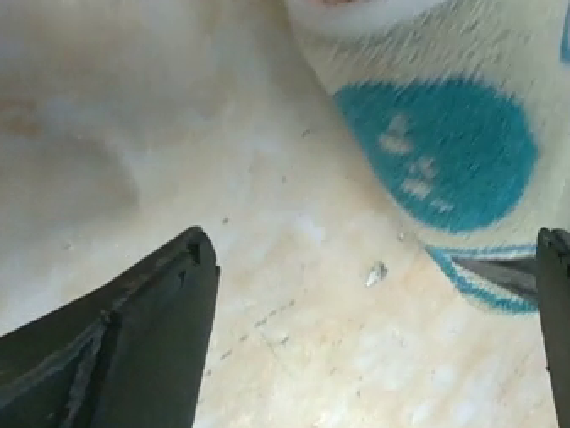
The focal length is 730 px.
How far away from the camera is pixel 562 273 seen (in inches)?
4.93

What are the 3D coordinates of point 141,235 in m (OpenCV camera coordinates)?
(-0.031, 0.004, 0.167)

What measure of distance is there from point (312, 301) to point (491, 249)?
0.06 m

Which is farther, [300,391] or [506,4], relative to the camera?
[300,391]

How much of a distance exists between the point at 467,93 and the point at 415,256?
10.6 cm

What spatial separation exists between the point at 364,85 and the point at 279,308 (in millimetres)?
85

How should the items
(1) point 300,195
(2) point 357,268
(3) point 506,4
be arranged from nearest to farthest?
(3) point 506,4
(1) point 300,195
(2) point 357,268

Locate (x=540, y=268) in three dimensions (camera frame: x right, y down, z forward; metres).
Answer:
(0.051, 0.011, 0.141)

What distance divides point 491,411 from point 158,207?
8.42 inches

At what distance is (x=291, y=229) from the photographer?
0.643ft

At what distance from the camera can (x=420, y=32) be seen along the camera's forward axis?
129 millimetres

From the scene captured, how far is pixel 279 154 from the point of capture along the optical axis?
183 mm

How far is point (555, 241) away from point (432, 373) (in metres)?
0.15

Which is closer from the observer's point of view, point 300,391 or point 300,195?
point 300,195

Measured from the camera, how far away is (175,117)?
0.16 m

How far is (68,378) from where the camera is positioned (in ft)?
0.28

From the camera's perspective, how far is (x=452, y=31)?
5.07 inches

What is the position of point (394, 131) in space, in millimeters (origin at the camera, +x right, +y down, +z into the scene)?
(23, -17, 146)

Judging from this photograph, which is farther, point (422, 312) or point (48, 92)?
point (422, 312)

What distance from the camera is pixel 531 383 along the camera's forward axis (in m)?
0.34

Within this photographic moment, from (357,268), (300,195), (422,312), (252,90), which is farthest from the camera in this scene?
(422,312)

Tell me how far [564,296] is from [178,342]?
0.07 meters

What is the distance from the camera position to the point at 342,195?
0.20 metres
